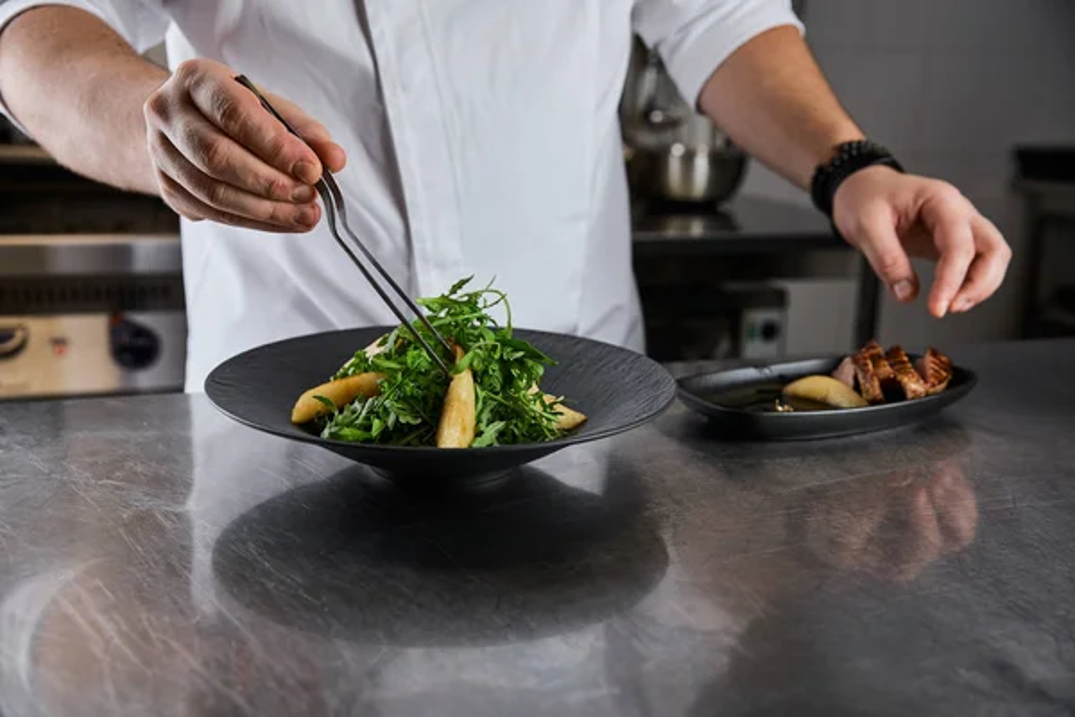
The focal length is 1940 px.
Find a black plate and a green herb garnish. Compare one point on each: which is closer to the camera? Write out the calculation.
Black plate: pixel (321, 355), depth ≈ 132.5 cm
Green herb garnish: pixel (429, 382), depth ≈ 117.9 cm
Comparison: 117.9 < 132.5
Closer: green herb garnish
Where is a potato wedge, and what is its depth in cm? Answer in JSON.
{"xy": [459, 411], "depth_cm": 113.7}
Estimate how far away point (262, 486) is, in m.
1.212
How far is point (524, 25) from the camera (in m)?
1.605
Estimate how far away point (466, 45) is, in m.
1.583
